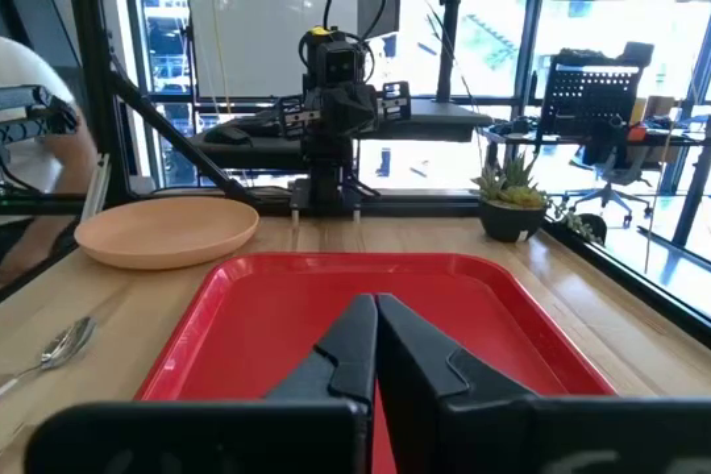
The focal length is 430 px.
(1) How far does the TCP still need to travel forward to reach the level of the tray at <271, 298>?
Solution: Approximately 33.3 centimetres
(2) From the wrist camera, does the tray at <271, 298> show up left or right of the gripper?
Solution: Left
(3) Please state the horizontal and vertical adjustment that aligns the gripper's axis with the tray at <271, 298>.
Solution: 8.0 centimetres left / 17.6 centimetres down
